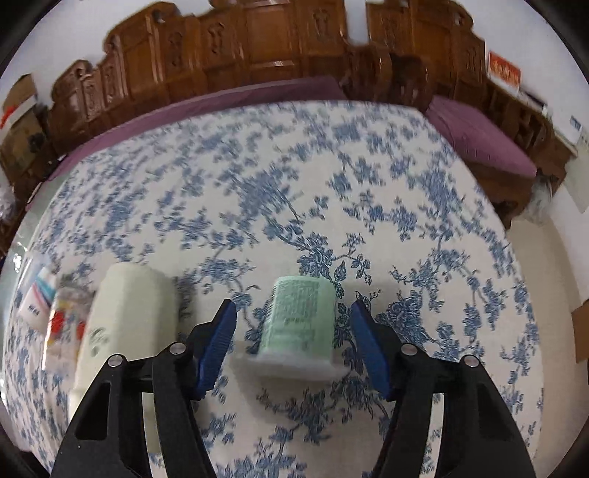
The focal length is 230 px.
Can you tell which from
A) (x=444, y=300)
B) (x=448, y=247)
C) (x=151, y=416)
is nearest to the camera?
(x=151, y=416)

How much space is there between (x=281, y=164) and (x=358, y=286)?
190 mm

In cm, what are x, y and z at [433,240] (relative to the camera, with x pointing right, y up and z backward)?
(15.0, 0.8, -21.0)

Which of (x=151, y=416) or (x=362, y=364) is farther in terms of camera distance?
(x=362, y=364)

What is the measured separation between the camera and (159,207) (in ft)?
0.871

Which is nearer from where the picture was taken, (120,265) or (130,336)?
(130,336)

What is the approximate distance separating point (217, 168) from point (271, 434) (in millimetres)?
320

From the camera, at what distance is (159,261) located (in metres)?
0.219

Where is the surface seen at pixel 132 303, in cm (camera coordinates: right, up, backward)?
(-10.9, -3.8, -12.3)

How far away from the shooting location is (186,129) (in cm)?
39.3

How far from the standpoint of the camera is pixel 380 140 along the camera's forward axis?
1.037ft

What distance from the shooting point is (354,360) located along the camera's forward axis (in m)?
0.157

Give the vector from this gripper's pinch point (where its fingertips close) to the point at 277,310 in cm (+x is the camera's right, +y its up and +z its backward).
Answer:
(-1.1, -0.2, -0.5)

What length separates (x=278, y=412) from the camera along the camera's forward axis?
0.451 feet

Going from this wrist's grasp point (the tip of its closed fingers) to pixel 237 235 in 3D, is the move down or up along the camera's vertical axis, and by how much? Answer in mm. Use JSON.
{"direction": "up", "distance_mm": 49}

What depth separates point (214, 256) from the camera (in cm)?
21.7

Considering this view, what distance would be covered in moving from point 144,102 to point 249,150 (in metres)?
1.136

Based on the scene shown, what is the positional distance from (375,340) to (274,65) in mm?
1123

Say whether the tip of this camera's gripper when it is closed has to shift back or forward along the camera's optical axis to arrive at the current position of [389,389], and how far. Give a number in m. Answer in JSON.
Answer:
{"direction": "back", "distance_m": 0.069}

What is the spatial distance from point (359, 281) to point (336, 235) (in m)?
0.053

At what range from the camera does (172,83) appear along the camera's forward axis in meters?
0.807

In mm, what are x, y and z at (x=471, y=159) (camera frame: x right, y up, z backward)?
(549, 272, -497)

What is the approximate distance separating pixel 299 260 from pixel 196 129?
367 mm

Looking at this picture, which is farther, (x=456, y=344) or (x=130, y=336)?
(x=456, y=344)

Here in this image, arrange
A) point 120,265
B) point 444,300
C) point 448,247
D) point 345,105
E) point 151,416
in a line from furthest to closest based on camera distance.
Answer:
point 345,105, point 448,247, point 444,300, point 120,265, point 151,416

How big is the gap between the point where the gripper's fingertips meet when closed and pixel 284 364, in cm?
3.3

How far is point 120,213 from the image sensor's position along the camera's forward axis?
271 mm
